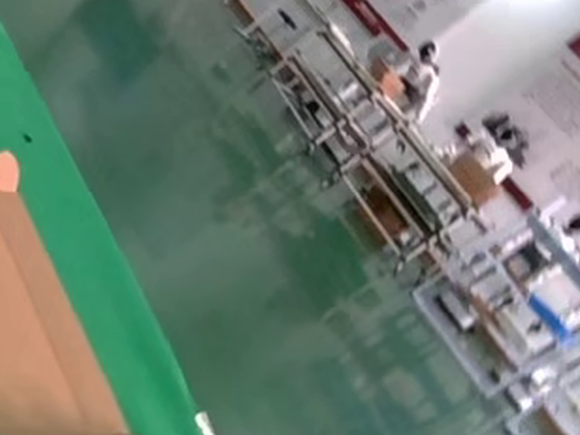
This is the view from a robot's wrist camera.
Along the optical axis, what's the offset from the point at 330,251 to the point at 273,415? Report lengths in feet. -5.7
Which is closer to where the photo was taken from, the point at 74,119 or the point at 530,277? point at 74,119
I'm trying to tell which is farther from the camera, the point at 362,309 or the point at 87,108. point at 362,309
